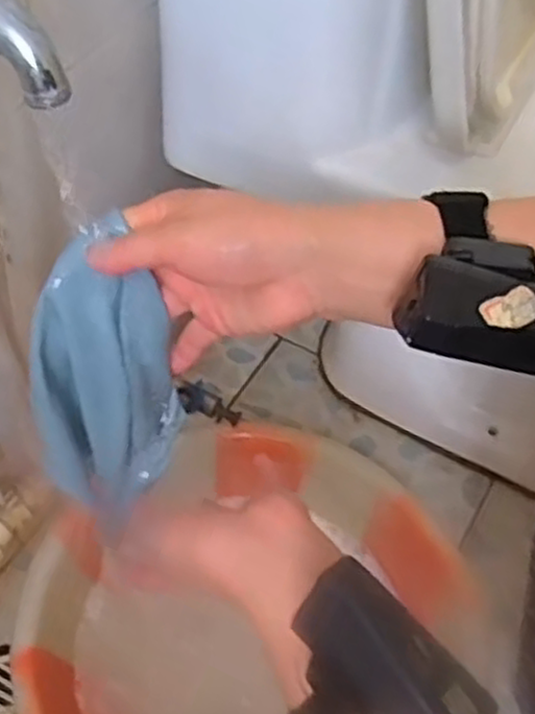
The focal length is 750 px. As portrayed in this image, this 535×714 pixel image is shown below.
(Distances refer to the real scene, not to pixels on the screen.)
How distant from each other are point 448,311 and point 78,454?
0.231 m

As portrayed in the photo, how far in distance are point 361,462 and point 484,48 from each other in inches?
15.66

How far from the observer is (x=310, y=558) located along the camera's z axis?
1.133ft

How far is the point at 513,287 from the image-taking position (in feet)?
0.978

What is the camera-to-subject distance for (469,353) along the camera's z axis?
0.299m

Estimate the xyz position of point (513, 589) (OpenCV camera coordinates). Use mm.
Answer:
(246, 238, 832)

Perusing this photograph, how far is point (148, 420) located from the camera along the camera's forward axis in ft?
1.423

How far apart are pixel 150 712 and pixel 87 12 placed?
2.002ft

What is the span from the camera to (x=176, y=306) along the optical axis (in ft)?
1.279

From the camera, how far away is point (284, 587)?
34.0 centimetres

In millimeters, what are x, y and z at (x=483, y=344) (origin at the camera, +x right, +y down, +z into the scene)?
(78, -5, 295)

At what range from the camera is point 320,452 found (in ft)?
2.479

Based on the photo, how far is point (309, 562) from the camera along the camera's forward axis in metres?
0.343

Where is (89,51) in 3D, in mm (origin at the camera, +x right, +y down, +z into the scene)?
(-144, -246, 586)

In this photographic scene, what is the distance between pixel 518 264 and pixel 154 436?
23.1cm

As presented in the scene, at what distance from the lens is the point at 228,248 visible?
0.326 metres
